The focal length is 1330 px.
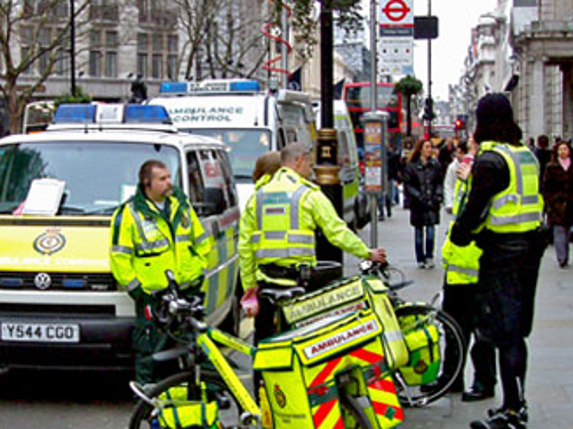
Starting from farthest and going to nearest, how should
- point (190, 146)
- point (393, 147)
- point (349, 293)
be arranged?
point (393, 147), point (190, 146), point (349, 293)

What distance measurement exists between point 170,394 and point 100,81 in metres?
73.3

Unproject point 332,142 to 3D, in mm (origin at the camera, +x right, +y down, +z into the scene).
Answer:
(435, -695, 13010)

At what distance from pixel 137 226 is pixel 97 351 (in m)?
1.65

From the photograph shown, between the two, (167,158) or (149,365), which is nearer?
(149,365)

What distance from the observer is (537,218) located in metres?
7.90

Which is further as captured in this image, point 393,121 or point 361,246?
point 393,121

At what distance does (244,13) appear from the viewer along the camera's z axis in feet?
220

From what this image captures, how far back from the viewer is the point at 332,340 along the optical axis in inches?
245

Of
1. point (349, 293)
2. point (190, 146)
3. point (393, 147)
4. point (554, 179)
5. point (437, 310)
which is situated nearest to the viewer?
point (349, 293)

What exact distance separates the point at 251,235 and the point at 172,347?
0.89 meters

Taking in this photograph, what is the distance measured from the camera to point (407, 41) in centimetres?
1453

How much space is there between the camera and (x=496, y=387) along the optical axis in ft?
31.9

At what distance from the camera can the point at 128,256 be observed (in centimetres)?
764

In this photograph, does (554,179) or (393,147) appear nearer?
(554,179)

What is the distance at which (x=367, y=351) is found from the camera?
6.60 m

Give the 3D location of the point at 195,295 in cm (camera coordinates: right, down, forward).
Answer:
(-53, 47, 781)

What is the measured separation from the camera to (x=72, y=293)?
9062 mm

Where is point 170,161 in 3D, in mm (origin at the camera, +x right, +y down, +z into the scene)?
(-887, -404, 10224)

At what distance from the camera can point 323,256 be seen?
1074 cm

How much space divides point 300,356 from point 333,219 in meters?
1.94

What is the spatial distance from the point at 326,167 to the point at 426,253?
23.5 ft

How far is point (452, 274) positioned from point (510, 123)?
1.43m
